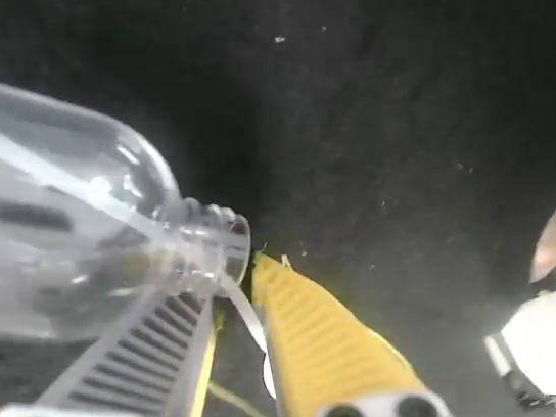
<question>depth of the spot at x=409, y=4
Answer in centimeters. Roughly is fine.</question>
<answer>12 cm.</answer>
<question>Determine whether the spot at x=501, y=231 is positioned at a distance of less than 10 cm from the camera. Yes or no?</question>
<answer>No.</answer>
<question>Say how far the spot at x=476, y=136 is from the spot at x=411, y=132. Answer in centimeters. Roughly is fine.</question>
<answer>2 cm.</answer>
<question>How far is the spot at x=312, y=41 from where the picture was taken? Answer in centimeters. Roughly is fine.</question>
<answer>12 cm.</answer>
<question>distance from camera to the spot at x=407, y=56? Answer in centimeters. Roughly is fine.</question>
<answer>12 cm.</answer>
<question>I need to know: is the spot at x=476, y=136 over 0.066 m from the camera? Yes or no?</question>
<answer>Yes.</answer>
